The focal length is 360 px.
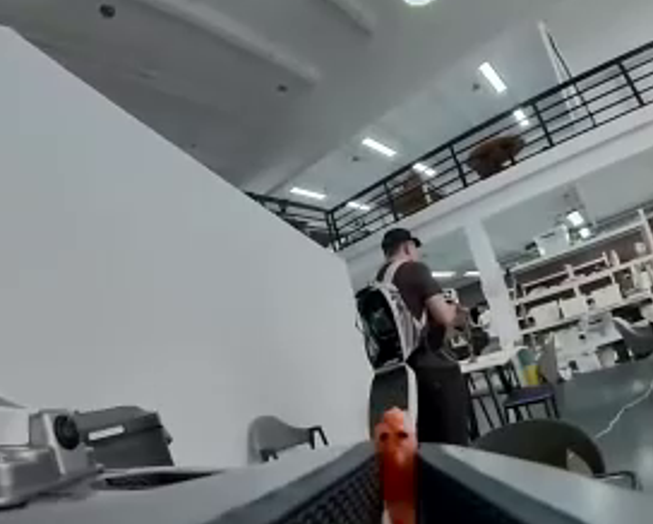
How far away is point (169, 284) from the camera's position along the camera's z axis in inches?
86.65

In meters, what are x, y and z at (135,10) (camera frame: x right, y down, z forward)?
(-2.426, -2.970, 3.795)

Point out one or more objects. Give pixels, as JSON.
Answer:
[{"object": "shrimp", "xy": [394, 462]}]

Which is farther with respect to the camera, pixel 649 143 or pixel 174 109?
pixel 174 109

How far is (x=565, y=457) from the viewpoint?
2.806ft

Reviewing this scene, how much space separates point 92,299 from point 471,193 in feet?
12.680

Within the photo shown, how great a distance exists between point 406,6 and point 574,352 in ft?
17.555

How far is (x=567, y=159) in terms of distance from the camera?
3.359m

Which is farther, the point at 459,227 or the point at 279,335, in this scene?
the point at 459,227

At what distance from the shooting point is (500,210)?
3.930m

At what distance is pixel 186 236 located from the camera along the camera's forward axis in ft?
7.892

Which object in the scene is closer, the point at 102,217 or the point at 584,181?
the point at 102,217

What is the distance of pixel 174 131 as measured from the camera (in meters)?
5.940

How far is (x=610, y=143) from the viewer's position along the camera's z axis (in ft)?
10.028

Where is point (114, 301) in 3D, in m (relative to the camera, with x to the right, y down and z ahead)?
(-1.157, 0.208, 1.901)

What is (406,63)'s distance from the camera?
4.972m

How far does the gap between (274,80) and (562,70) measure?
4386 millimetres

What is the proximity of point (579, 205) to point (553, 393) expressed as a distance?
391.0cm
